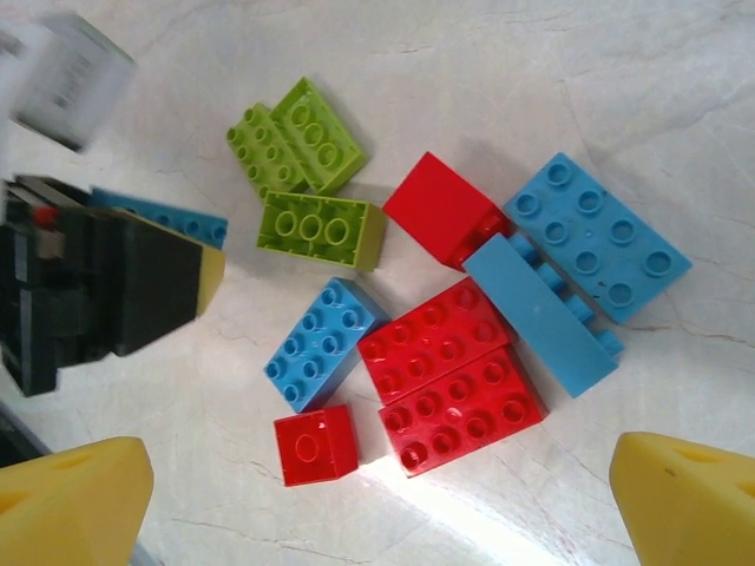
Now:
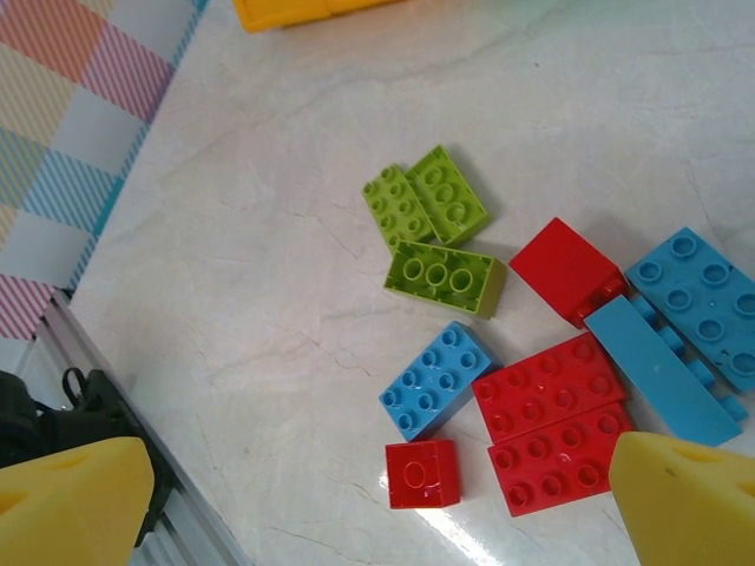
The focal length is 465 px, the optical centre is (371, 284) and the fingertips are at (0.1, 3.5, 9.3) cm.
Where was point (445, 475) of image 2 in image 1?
[338, 444]
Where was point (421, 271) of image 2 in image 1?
[294, 225]
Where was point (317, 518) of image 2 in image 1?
[218, 502]
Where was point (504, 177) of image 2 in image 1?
[377, 110]
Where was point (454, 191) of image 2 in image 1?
[324, 130]
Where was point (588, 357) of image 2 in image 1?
[471, 304]
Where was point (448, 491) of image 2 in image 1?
[344, 459]
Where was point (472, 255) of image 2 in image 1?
[346, 202]
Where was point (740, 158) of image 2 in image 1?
[612, 73]
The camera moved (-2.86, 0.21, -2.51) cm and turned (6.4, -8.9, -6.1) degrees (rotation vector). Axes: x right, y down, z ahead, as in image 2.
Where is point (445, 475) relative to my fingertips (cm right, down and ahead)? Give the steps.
In image 1: (338, 444)
Lens distortion: small
Without the rotation = (338, 444) rotated by (-6.4, 8.9, 6.1) degrees = (390, 504)
Shift in x = 390 - 445 = -55 px
Pixels from centre = 390 - 371 = 19 px
Depth = (focal length * move right - pixels from centre * move ahead) / shift = (465 * (-2.86) - 19 * (-2.51)) / (-55) = (-1329.9 - (-47.69)) / (-55) = -1282.21 / (-55) = 23.3 cm
Right of the camera = (x - centre x) * depth / focal length = (445 - 371) * 23.3 / 465 = 3.7 cm
Down from the camera = (y - centre y) * depth / focal length = (475 - 284) * 23.3 / 465 = 9.6 cm
From the fingertips = (right, down, depth) - fingertips = (3.7, 9.6, 23.3) - (0.1, 3.5, 9.3) = (3.6, 6.1, 14.0) cm
If I closed now, would that point be between the fingertips? no
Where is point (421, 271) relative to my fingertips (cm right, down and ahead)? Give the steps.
In image 1: (294, 225)
Lens distortion: small
Without the rotation = (294, 225) rotated by (-6.4, 8.9, 6.1) degrees = (371, 274)
Shift in x = 371 - 421 = -50 px
Pixels from centre = 371 - 371 = 0 px
Depth = (focal length * move right - pixels from centre * move ahead) / shift = (465 * (-2.86) - 0 * (-2.51)) / (-50) = (-1329.9 - 0) / (-50) = -1329.9 / (-50) = 26.6 cm
Right of the camera = (x - centre x) * depth / focal length = (421 - 371) * 26.6 / 465 = 2.9 cm
Down from the camera = (y - centre y) * depth / focal length = (271 - 284) * 26.6 / 465 = -0.7 cm
From the fingertips = (right, down, depth) - fingertips = (2.9, -0.7, 26.6) - (0.1, 3.5, 9.3) = (2.8, -4.2, 17.3) cm
If I closed now, would that point be between the fingertips? no
